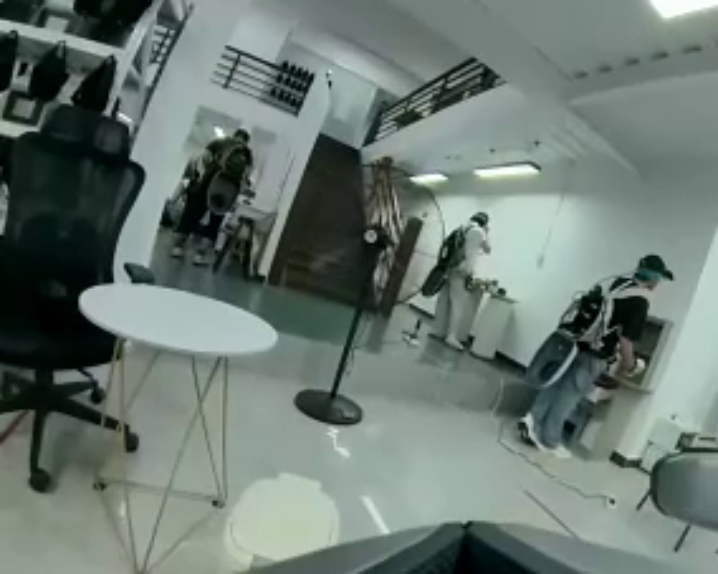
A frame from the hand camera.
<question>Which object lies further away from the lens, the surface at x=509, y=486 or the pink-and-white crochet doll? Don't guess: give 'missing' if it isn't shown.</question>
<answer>missing</answer>
<question>Could you tell me how far apart the surface at x=195, y=335 and the surface at x=474, y=46 really are (feet)?</question>
<answer>9.0 ft</answer>
<question>What depth would a depth sensor at the camera report for the round white table (feet)? Don't guess: give 'missing' if it isn't shown.</question>
<answer>3.0 ft</answer>
